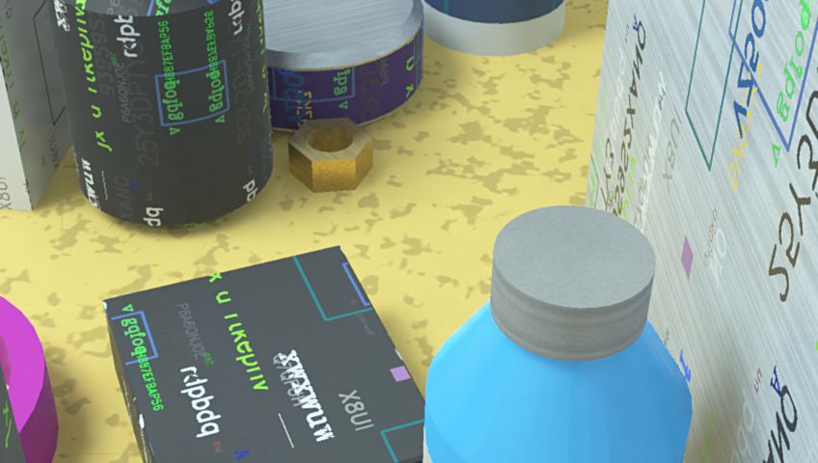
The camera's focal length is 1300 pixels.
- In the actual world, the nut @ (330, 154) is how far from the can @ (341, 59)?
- 4 cm
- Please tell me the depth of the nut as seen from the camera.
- 45 cm
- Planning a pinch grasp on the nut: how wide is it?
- 3 cm
